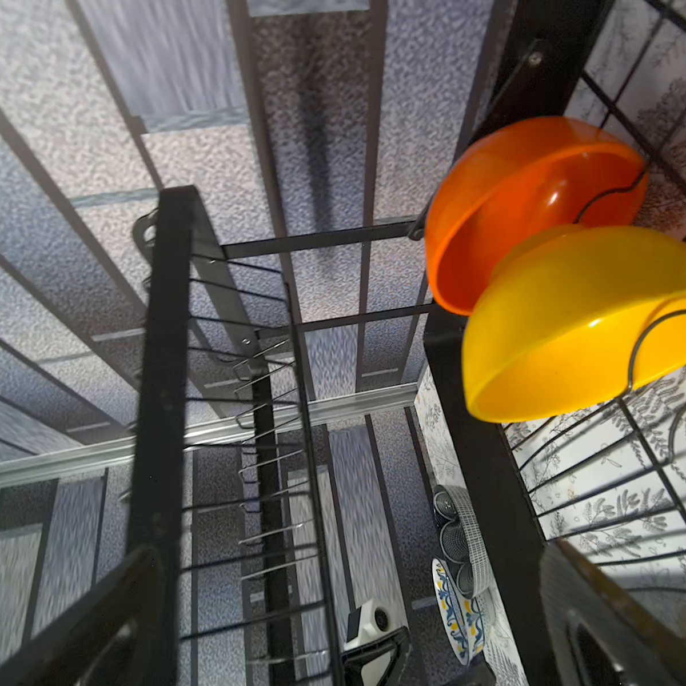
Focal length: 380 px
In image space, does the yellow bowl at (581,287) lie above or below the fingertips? Above.
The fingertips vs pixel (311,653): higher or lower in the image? Higher.
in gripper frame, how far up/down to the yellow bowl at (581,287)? 4.5 cm up.
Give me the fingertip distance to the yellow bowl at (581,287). Roughly 11.5 cm.
